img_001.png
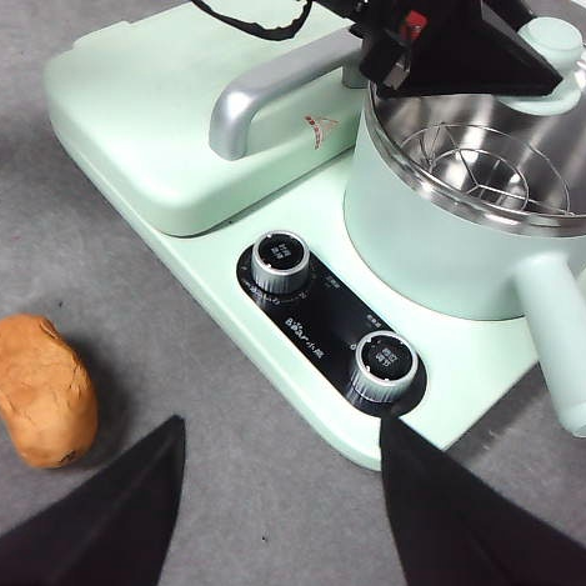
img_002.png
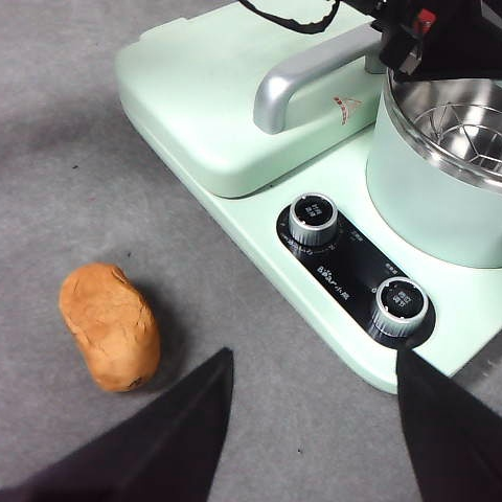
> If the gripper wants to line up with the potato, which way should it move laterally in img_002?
left
